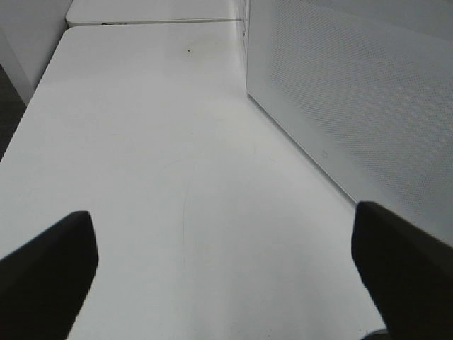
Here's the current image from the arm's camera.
how far ahead along the gripper direction is the microwave at [353, 106]
(Unit: cm) Just the number.

23.7

From the jaws, how far left or right is the microwave at [353, 106]? (Unit: cm) Just the number. Use signs: + is left.

-13.0

